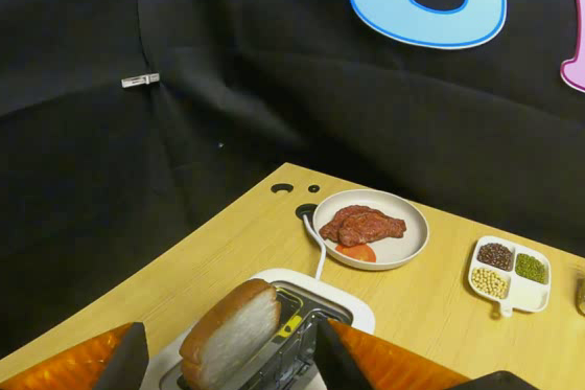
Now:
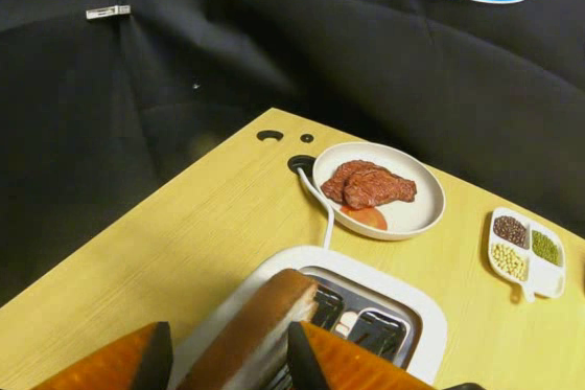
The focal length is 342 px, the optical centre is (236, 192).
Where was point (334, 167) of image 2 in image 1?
[333, 212]
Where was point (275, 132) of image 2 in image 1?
[287, 184]
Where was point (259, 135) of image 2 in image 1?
[273, 188]
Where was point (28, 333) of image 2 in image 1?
[80, 339]
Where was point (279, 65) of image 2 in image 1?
[288, 123]
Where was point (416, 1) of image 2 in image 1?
[396, 56]
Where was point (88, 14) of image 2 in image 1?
[123, 82]
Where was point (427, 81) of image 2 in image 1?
[413, 129]
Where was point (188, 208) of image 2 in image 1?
[210, 249]
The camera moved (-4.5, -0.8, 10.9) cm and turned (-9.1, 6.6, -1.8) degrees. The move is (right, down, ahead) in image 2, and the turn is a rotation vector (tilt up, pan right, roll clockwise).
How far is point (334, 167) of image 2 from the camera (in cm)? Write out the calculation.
In image 1: (333, 212)
Lens distortion: small
With the camera's turn undone = (333, 212) rotated by (9.1, -6.6, 1.8) degrees = (292, 160)
Disparity in x = 292 - 334 = -42 px
Pixels from centre = 292 - 236 = 56 px
Depth = (focal length × move right - pixels from centre × move ahead) / disparity = (342 × (-4.5) - 56 × 10.9) / (-42) = (-1539 - 610.4) / (-42) = -2149.4 / (-42) = 51.2 cm
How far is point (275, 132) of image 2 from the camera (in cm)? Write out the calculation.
In image 1: (287, 184)
Lens distortion: too large to triangulate
Depth ≈ 61.7 cm
